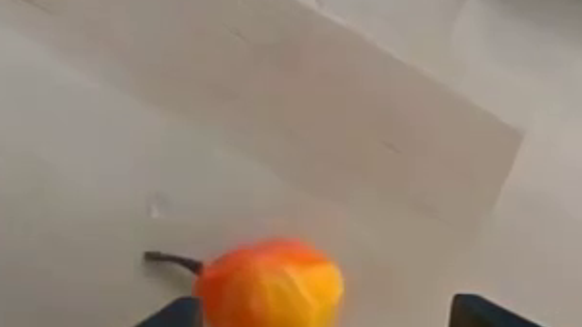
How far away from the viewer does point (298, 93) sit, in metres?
0.167 metres
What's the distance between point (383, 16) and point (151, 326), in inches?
4.6 inches
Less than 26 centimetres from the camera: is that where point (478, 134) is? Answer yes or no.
yes
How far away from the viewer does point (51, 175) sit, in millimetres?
152 millimetres
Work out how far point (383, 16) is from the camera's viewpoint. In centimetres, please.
17.6 centimetres
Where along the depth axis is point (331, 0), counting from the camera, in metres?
0.173 metres
